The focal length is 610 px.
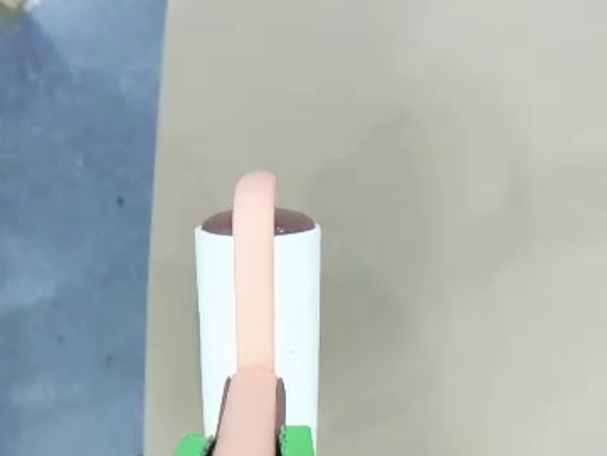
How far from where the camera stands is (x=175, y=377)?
273mm

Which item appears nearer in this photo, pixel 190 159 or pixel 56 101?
pixel 190 159

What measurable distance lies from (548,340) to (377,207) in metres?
0.11

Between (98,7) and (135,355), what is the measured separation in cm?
68.6

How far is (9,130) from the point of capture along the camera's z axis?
1.09m

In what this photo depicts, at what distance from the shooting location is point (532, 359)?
286 mm

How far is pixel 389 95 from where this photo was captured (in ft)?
0.90

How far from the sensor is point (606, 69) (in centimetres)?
28.1

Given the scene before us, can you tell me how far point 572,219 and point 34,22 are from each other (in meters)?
1.11

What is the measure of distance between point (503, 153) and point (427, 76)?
5.0 centimetres

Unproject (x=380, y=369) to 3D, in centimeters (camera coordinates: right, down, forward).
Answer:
(3.7, 6.5, 28.0)

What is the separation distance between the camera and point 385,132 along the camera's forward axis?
27.5 centimetres

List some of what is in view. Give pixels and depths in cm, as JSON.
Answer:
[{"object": "roller", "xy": [261, 312], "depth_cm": 17.9}, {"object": "table", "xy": [505, 226], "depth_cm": 28.1}]

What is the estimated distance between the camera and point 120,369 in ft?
3.70

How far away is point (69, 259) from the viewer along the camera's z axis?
1.11 metres

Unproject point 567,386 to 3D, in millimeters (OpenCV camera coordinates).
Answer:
(138, 77, 288)

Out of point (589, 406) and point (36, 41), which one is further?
point (36, 41)

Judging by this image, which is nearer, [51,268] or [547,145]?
[547,145]
